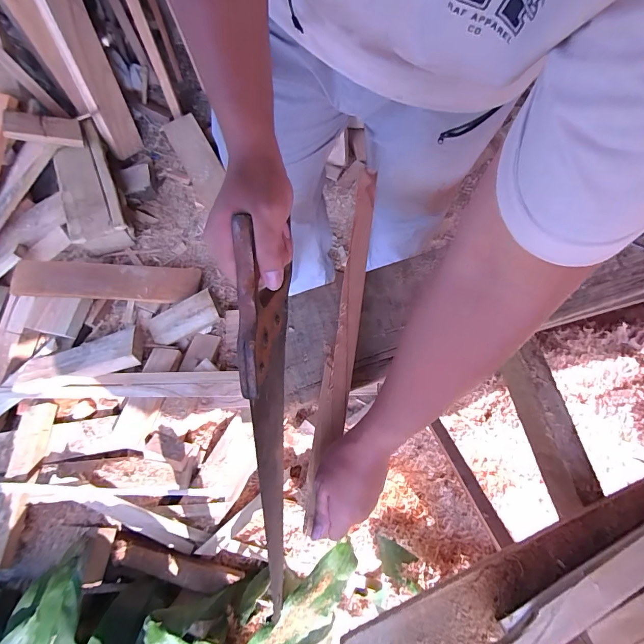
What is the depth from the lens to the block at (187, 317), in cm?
114.1
